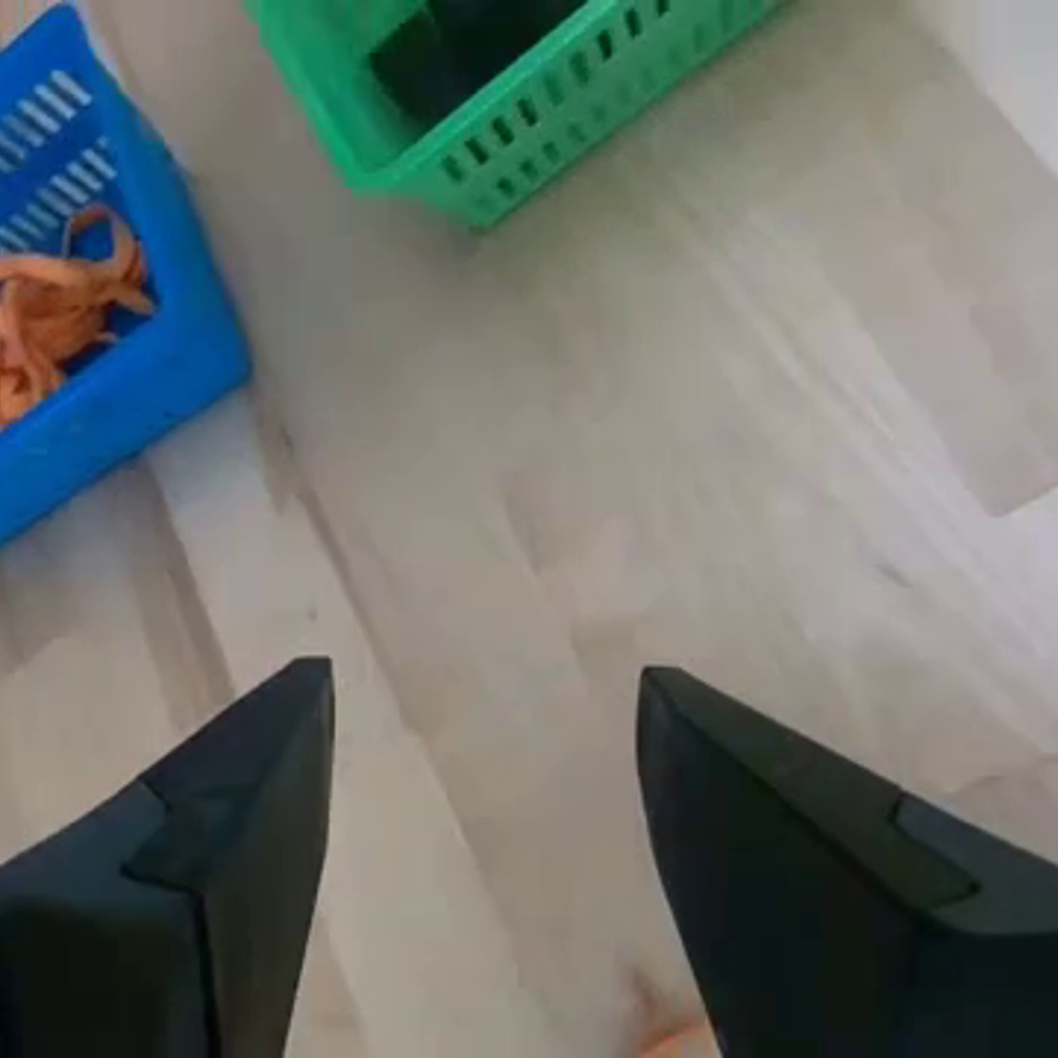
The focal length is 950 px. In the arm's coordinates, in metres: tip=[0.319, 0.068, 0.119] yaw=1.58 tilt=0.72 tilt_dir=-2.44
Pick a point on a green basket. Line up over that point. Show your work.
Green basket: pixel (630, 45)
Where the gripper would land: (718, 698)
Offset right in the image ≈ -0.004 m
Offset up in the image ≈ 0.142 m
Image right, in the arm's axes = (cos(yaw), sin(yaw)) = (cos(1.58), sin(1.58)) = (-0.009, 1.000)
Image up, in the arm's axes = (-sin(yaw), cos(yaw)) = (-1.000, -0.009)
Move = offset right × image right + offset up × image up = -0.004 × (-0.009, 1.000) + 0.142 × (-1.000, -0.009) = (-0.142, -0.005) m
Target = tip + move = (0.319, 0.068) + (-0.142, -0.005) = (0.177, 0.063) m
Distance to move = √((-0.142)² + (-0.005)²) = 0.142 m
Lined up already (within 0.02 m)? 0.142 ≥ 0.02, so no
